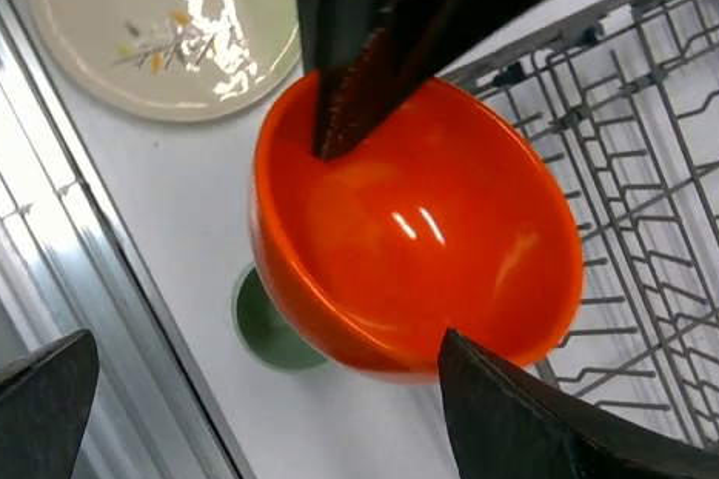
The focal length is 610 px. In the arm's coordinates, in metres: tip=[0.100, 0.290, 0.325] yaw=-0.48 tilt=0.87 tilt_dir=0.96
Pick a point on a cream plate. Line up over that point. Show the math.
Cream plate: at (162, 3)
Spot straight below the gripper: (220, 288)
Offset right in the image ≈ -0.043 m
Offset up in the image ≈ 0.208 m
Image right, in the arm's axes = (cos(yaw), sin(yaw)) = (cos(-0.48), sin(-0.48)) = (0.887, -0.462)
Image up, in the arm's axes = (-sin(yaw), cos(yaw)) = (0.462, 0.887)
Move = offset right × image right + offset up × image up = -0.043 × (0.887, -0.462) + 0.208 × (0.462, 0.887) = (0.058, 0.204) m
New position = tip + move = (0.100, 0.290) + (0.058, 0.204) = (0.158, 0.494) m
Distance to move = √(0.058² + 0.204²) = 0.212 m
Lined up before the move (within 0.02 m)? 0.212 ≥ 0.02, so no
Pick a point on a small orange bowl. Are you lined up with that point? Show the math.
Small orange bowl: at (436, 228)
Spot straight below the gripper: (220, 288)
Offset right in the image ≈ 0.073 m
Offset up in the image ≈ 0.033 m
Image right, in the arm's axes = (cos(yaw), sin(yaw)) = (cos(-0.48), sin(-0.48)) = (0.887, -0.462)
Image up, in the arm's axes = (-sin(yaw), cos(yaw)) = (0.462, 0.887)
Move = offset right × image right + offset up × image up = 0.073 × (0.887, -0.462) + 0.033 × (0.462, 0.887) = (0.080, -0.004) m
New position = tip + move = (0.100, 0.290) + (0.080, -0.004) = (0.180, 0.286) m
Distance to move = √(0.080² + (-0.004)²) = 0.080 m
Lined up (within 0.02 m)? 0.080 ≥ 0.02, so no
